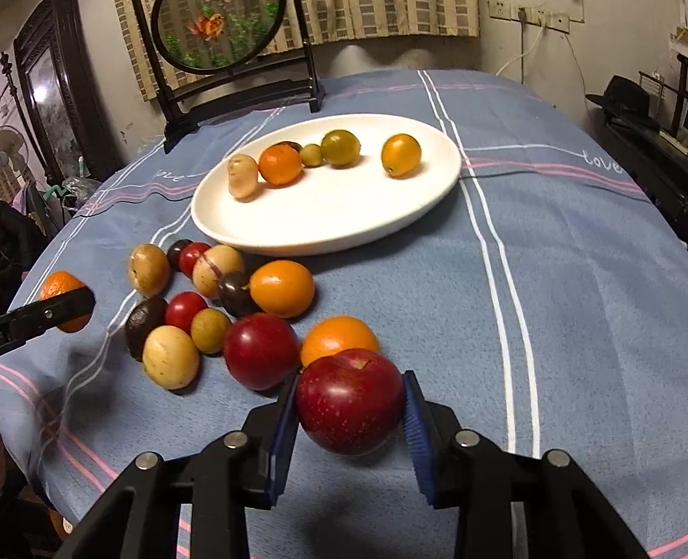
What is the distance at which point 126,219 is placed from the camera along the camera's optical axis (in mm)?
349

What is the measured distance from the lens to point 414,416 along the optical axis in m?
0.090

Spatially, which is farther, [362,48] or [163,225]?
[362,48]

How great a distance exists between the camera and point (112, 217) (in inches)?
14.83

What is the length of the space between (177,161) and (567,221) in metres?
0.577

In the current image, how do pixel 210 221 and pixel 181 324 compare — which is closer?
pixel 181 324

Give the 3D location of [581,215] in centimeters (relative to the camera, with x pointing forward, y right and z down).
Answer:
(20.9, 20.4, -6.0)

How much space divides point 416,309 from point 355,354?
82 mm

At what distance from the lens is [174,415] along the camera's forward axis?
6.22 inches

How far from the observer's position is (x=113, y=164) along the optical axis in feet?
4.301

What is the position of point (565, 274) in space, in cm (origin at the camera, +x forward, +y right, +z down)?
(17.5, 15.1, -0.6)

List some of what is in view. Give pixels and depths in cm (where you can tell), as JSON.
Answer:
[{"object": "stand", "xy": [225, 31]}, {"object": "red apple", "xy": [351, 400], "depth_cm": 9.7}, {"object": "white oval plate", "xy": [317, 224], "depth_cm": 25.4}, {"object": "blue striped cloth", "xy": [560, 325], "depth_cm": 15.1}]

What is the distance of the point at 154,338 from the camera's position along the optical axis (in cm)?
16.0

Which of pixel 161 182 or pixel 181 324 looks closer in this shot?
pixel 181 324

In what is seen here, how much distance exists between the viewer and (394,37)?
906 mm

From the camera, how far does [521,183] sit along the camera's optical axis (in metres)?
0.245

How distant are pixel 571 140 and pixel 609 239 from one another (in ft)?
0.687

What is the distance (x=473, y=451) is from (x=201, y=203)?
0.293 m
